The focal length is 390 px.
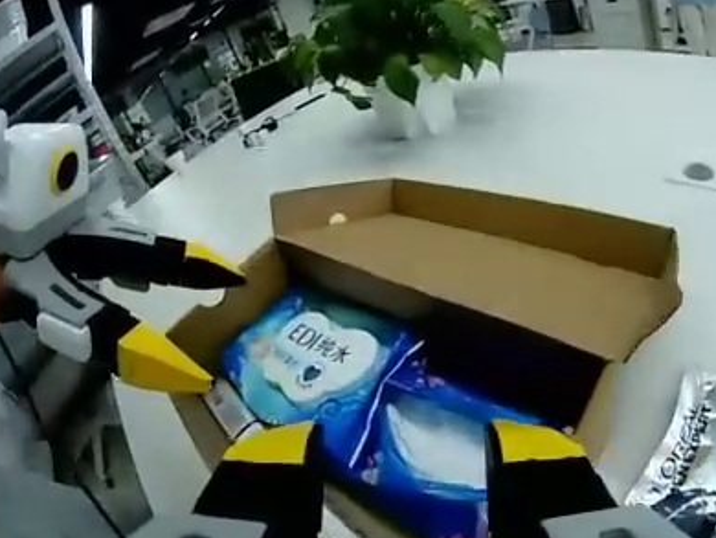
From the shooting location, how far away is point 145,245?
224 millimetres

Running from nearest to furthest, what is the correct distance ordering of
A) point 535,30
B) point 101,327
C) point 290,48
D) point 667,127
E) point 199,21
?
point 101,327 < point 667,127 < point 290,48 < point 535,30 < point 199,21

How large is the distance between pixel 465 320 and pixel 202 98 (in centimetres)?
574.6

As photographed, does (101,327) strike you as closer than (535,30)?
Yes

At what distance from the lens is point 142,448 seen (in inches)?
13.06

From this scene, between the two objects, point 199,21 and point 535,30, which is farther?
point 199,21

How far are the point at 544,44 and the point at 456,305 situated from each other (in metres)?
4.47

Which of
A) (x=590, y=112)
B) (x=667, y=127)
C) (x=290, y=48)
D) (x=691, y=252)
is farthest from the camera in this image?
(x=290, y=48)

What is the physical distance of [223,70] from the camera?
566.7 centimetres

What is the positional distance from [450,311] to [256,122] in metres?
1.52

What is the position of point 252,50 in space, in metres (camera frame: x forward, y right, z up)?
(5.658, -1.889, 3.658)

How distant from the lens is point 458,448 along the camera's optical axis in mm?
176

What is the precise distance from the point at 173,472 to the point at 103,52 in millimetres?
6757

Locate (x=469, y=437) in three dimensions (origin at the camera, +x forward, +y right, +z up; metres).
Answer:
(0.181, 0.055, -0.088)

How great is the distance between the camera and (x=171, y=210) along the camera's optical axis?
971 millimetres

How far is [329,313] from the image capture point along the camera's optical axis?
0.32 metres

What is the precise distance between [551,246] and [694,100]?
453 mm

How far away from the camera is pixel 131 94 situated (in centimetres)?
524.1

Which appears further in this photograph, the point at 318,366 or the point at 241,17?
the point at 241,17

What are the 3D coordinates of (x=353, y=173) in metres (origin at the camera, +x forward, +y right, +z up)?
(0.619, -0.009, 0.155)

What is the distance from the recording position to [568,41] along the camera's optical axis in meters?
3.27

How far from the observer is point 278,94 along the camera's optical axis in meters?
2.71

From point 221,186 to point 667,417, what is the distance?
95.9 centimetres
